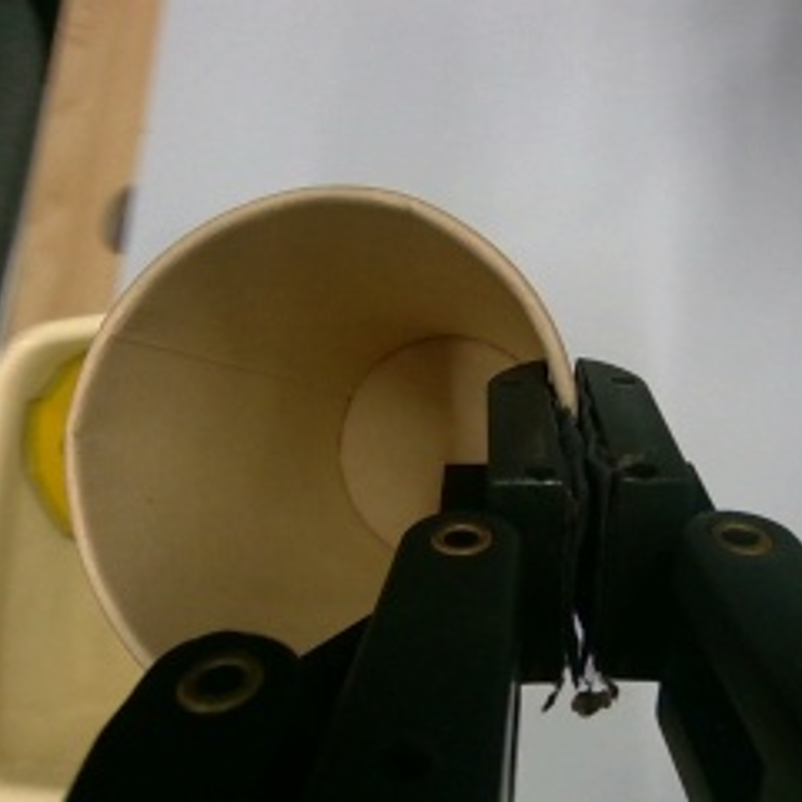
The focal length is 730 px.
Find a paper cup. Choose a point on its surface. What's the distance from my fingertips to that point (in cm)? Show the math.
Where the fingertips would meet: pixel (553, 449), depth: about 11.4 cm
Paper cup: pixel (305, 342), depth: about 15.0 cm
Ahead = object depth - fingertip depth = 15.0 - 11.4 = 3.6 cm
Right of the fingertips: about -4.8 cm
Down from the fingertips: about -2.0 cm
Total distance = sqrt(ahead^2 + right^2 + down^2) = sqrt(3.6^2 + (-4.8)^2 + (-2.0)^2) = 6.3 cm
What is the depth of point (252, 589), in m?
0.12
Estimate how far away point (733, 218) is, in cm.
35.8
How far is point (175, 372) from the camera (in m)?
0.12
